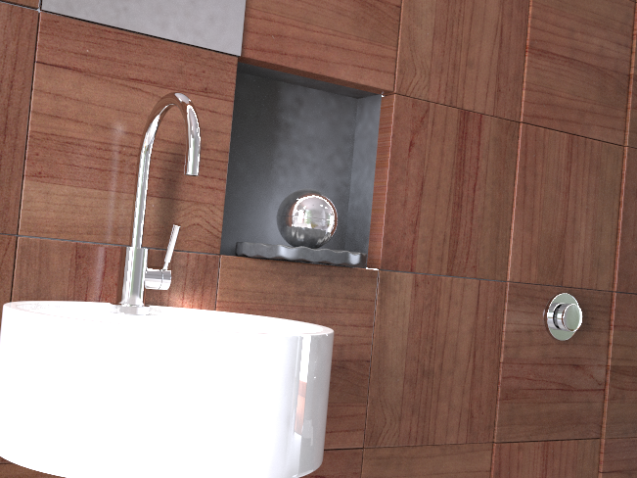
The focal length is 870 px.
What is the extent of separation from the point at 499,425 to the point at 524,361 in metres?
0.14

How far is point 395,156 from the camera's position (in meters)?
1.56

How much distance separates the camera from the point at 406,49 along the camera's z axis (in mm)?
1574

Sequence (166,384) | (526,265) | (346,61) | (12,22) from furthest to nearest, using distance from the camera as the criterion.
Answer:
(526,265) → (346,61) → (12,22) → (166,384)

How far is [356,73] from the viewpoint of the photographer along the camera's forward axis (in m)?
1.52

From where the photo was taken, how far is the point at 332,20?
1488 millimetres

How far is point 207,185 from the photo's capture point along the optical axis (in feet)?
4.48

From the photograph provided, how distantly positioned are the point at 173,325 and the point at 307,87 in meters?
0.57

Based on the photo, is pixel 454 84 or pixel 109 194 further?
pixel 454 84

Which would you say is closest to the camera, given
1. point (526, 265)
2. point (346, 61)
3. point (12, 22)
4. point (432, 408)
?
point (12, 22)

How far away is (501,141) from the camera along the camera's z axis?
171 centimetres

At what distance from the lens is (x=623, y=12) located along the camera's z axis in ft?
6.20

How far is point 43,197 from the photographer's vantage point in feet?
4.02

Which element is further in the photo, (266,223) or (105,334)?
(266,223)

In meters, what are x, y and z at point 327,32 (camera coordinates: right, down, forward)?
(0.01, -0.35, 1.48)

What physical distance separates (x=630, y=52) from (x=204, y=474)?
143 cm

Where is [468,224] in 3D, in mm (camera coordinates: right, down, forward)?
(286, -27, 1663)

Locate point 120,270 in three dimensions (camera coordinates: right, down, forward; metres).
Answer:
(-0.28, 0.05, 1.24)

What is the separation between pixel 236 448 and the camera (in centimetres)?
93

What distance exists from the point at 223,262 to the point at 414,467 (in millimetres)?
551

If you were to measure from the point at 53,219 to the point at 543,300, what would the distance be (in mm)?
1006

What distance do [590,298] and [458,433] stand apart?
1.44 ft

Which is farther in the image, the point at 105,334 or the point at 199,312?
the point at 199,312
